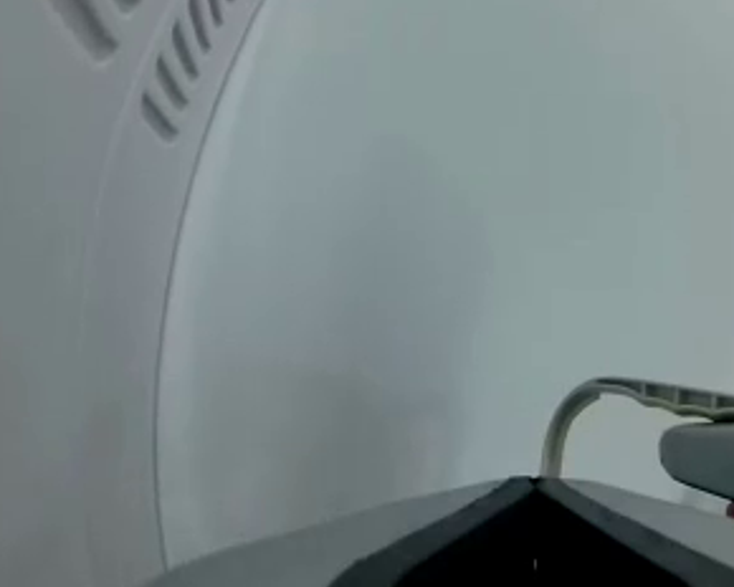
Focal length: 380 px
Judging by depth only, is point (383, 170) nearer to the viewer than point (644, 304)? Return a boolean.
true
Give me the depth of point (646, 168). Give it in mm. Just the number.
310
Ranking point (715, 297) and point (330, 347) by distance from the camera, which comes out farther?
point (715, 297)
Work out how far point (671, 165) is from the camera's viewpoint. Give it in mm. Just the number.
322
